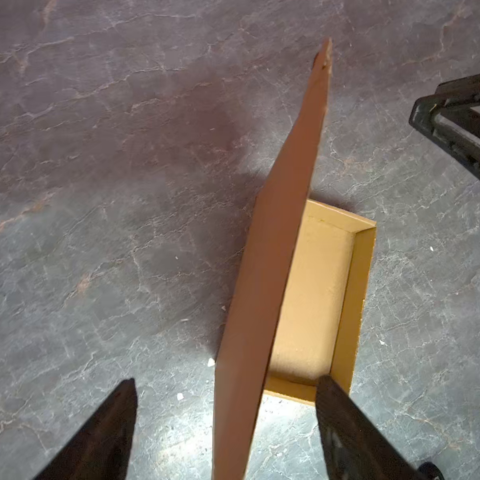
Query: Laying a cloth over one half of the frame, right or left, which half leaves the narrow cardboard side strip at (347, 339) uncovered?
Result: Left.
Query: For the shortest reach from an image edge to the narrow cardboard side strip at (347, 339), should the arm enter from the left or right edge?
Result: Right.
